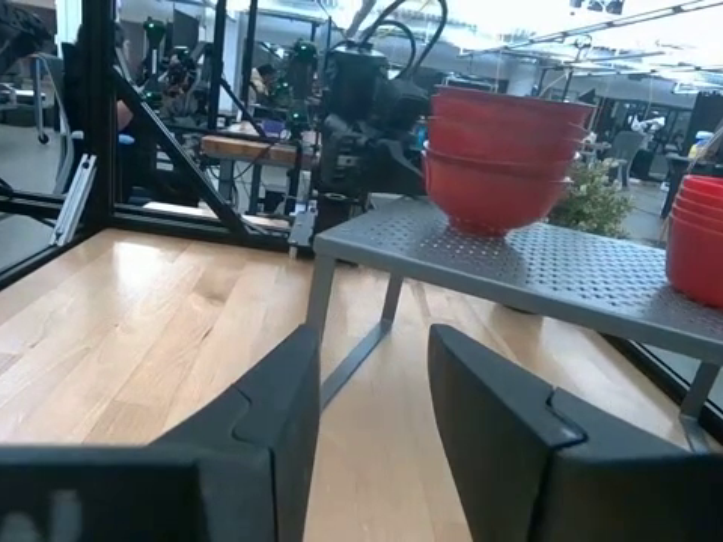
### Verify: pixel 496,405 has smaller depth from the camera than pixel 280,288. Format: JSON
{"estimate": true}

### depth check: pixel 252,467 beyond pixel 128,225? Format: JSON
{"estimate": false}

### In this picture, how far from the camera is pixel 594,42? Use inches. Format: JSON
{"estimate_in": 156.5}

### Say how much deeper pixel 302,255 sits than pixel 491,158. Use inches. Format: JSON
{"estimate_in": 17.9}

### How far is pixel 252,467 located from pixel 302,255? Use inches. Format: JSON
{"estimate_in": 30.0}

